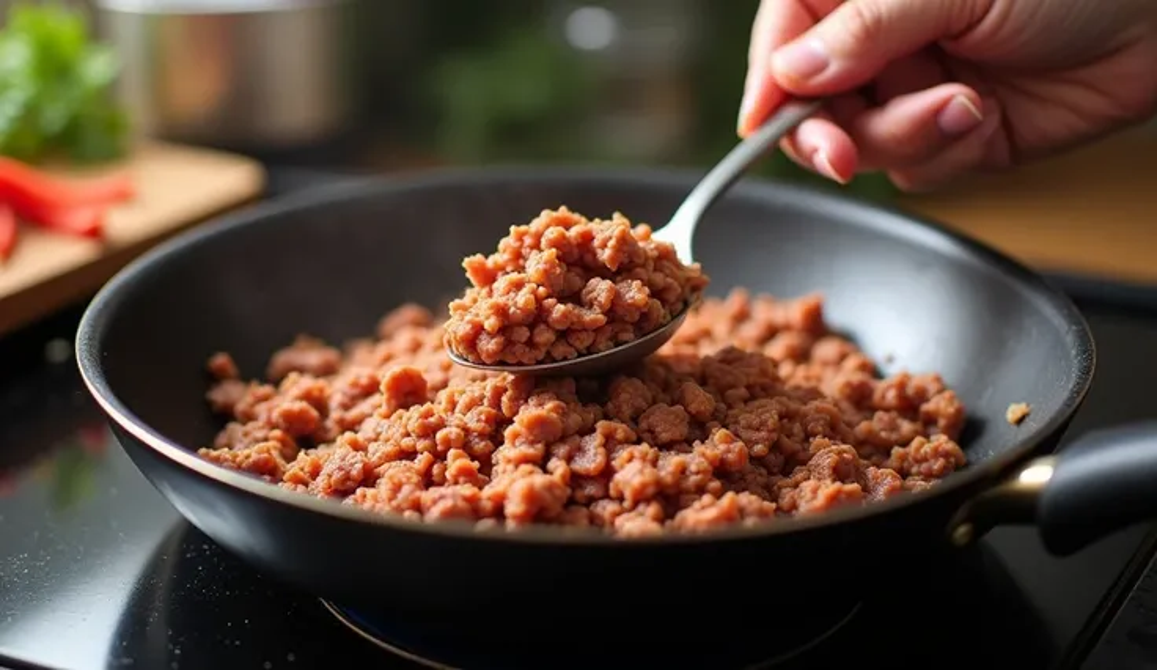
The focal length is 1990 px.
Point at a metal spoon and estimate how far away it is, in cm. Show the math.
Position in the image: (683, 249)
Endpoints: (557, 375), (805, 101)
Size in the image = sqrt((805 - 557)^2 + (375 - 101)^2) = 370 px
Actual size: about 9.8 cm
Depth = focal length * actual size / size in the image = 1990 * 9.8 / 370 = 52.7 cm
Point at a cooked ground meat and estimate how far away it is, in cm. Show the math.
Position in the image: (596, 436)
Endpoints: (206, 449), (961, 423)
Size in the image = sqrt((961 - 206)^2 + (449 - 423)^2) = 755 px
Actual size: about 17.8 cm
Depth = focal length * actual size / size in the image = 1990 * 17.8 / 755 = 46.9 cm
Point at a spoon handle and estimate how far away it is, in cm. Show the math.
Position in the image: (731, 173)
Endpoints: (667, 241), (800, 101)
Size in the image = sqrt((800 - 667)^2 + (241 - 101)^2) = 193 px
Actual size: about 5.2 cm
Depth = focal length * actual size / size in the image = 1990 * 5.2 / 193 = 53.6 cm
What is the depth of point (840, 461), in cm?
45.7
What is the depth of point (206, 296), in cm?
54.4
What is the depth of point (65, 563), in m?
0.48
